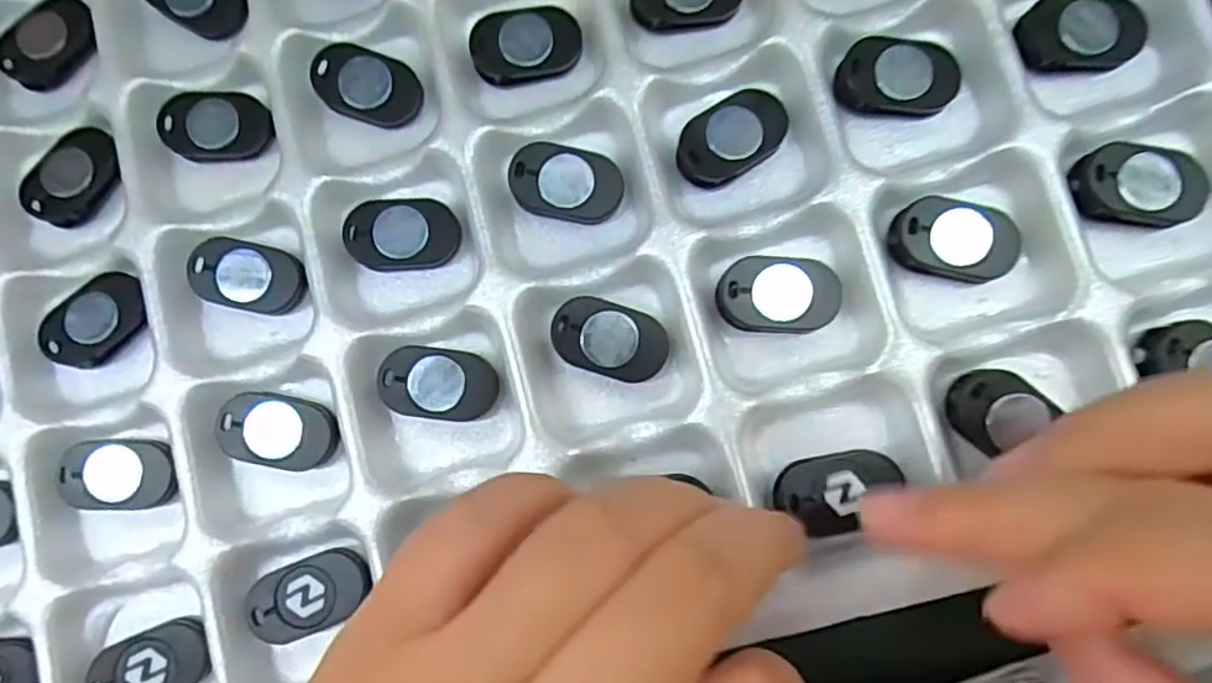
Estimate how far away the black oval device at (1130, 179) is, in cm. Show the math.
Edges: (1067, 175), (1208, 195)
True span ≈ 3.3 cm
Span in the image = sqrt((1208 - 1067)^2 + (195 - 175)^2) = 142 px
Focal length ≈ 740 px
Depth = focal length * true span / span in the image = 740 * 3.3 / 142 = 17.2 cm
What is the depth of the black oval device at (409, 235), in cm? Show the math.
Edges: (342, 238), (462, 232)
True span ≈ 3.1 cm
Span in the image = sqrt((462 - 342)^2 + (238 - 232)^2) = 120 px
Depth = focal length * true span / span in the image = 740 * 3.1 / 120 = 19.1 cm
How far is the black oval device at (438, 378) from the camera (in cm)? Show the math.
Edges: (377, 376), (499, 391)
True span ≈ 3.1 cm
Span in the image = sqrt((499 - 377)^2 + (391 - 376)^2) = 123 px
Depth = focal length * true span / span in the image = 740 * 3.1 / 123 = 18.7 cm
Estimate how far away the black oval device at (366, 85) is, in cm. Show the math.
Edges: (310, 66), (422, 106)
True span ≈ 3.2 cm
Span in the image = sqrt((422 - 310)^2 + (106 - 66)^2) = 119 px
Depth = focal length * true span / span in the image = 740 * 3.2 / 119 = 19.9 cm
